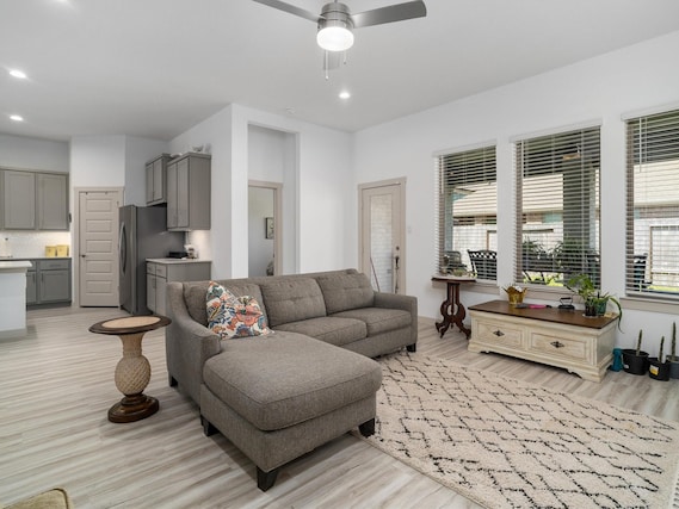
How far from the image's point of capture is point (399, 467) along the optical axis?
6.56 feet

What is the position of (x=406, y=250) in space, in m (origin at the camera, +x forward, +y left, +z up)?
(5.68, -1.03, 0.06)

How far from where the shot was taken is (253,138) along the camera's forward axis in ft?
19.6

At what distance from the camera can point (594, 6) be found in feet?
9.85

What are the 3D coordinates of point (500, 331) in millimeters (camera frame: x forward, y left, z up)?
(3852, -1692, -814)

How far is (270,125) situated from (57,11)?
2748 millimetres

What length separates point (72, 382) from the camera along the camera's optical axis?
322 centimetres

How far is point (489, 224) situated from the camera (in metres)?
4.77

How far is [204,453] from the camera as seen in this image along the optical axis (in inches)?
84.3

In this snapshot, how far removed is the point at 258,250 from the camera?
8217mm

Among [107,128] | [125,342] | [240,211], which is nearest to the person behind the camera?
[125,342]

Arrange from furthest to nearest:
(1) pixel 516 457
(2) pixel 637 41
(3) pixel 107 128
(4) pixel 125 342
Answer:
(3) pixel 107 128, (2) pixel 637 41, (4) pixel 125 342, (1) pixel 516 457

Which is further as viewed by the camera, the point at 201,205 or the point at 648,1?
the point at 201,205

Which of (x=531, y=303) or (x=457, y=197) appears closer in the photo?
(x=531, y=303)

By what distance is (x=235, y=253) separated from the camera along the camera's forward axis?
5091 mm

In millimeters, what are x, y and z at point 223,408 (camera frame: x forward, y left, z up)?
(2094, 654, -871)

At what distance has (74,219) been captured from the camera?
22.0 feet

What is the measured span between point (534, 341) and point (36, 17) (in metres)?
5.35

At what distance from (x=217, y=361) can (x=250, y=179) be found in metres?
4.25

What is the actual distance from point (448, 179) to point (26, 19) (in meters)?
4.79

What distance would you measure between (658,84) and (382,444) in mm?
4082

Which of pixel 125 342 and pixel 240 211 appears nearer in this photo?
pixel 125 342

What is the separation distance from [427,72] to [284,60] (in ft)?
5.26
